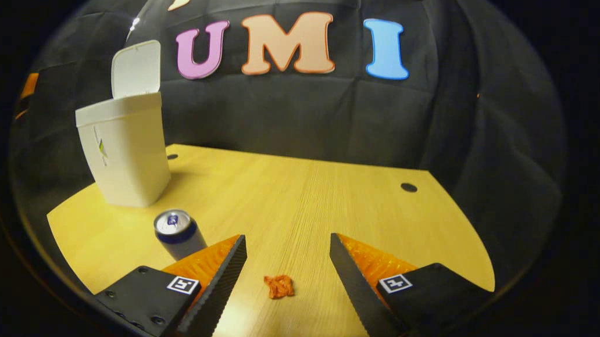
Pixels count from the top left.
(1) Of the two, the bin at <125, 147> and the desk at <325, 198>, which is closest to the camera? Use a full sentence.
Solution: Between the bin at <125, 147> and the desk at <325, 198>, the one closer to the camera is the bin.
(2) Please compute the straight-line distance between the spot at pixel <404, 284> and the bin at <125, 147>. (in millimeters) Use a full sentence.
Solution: The spot at pixel <404, 284> and the bin at <125, 147> sit about 457 mm from each other.
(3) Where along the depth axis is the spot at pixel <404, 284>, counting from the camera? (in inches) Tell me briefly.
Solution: The spot at pixel <404, 284> sits 2.6 in from the camera.
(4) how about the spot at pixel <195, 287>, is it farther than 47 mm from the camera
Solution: Yep
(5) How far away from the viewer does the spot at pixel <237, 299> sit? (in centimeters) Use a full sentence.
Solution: Looking through the camera, the spot at pixel <237, 299> is about 19.1 cm away.
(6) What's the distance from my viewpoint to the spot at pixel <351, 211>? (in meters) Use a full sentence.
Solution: Seen from the camera, the spot at pixel <351, 211> lies at a depth of 0.419 m.
